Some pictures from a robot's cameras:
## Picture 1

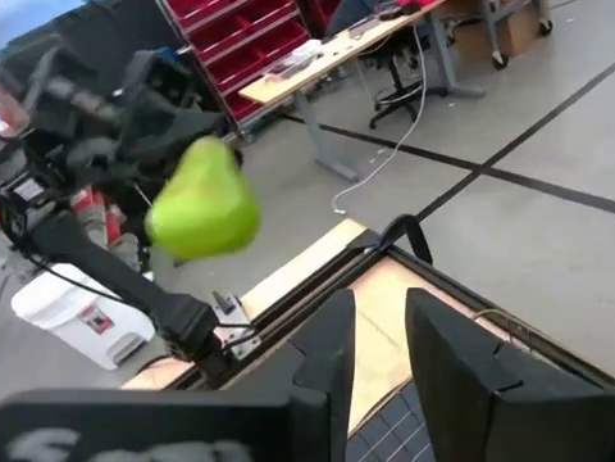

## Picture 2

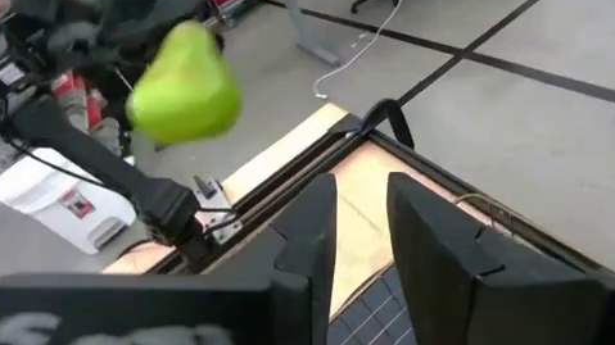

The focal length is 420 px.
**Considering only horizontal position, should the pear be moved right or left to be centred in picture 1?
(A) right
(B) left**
A

